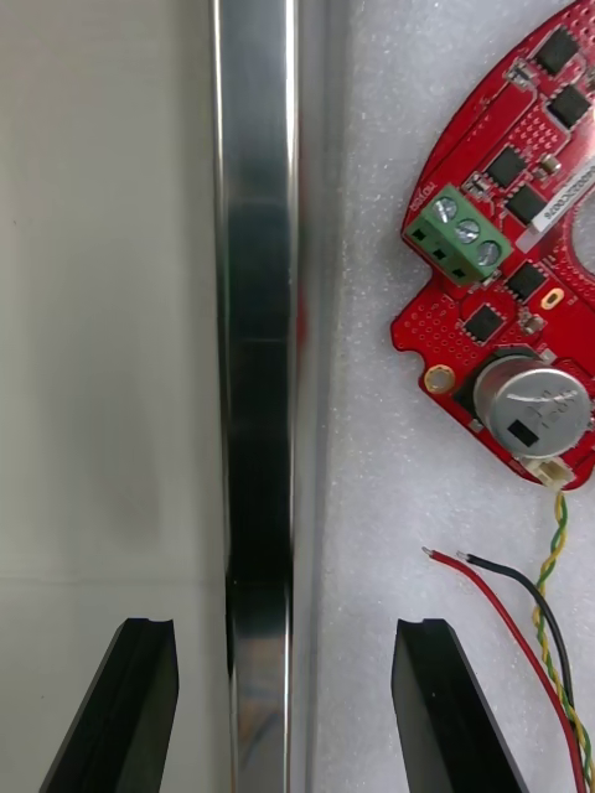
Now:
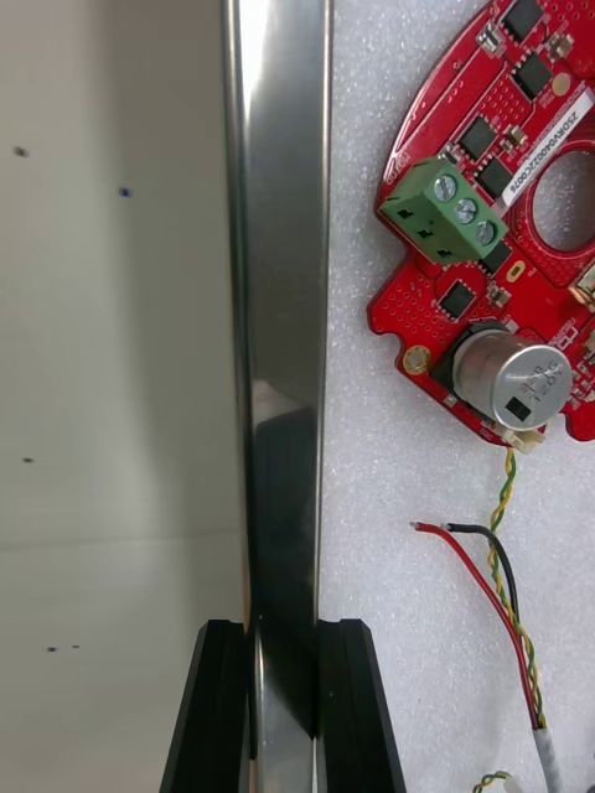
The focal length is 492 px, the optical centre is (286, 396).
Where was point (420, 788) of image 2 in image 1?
out of view
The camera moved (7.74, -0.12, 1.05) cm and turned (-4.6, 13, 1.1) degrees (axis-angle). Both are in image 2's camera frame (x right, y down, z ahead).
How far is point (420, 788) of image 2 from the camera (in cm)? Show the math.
Match in image 1: out of view, so can't triangulate
Depth ≈ 22.1 cm
